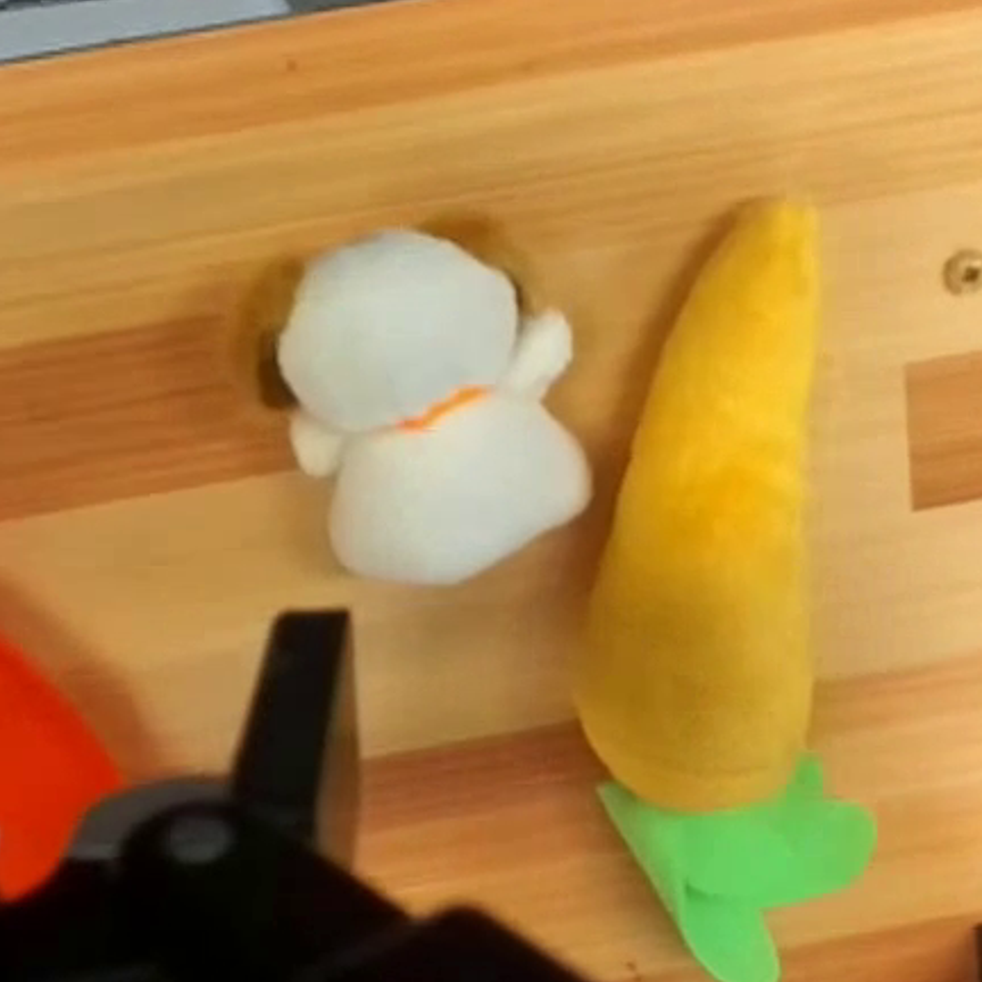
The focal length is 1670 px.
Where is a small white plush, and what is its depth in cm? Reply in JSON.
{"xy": [414, 358], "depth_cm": 26.0}
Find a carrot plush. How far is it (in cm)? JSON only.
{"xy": [698, 630], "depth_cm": 29.0}
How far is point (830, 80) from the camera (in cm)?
29.2
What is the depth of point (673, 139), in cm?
29.2
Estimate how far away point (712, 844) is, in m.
0.324
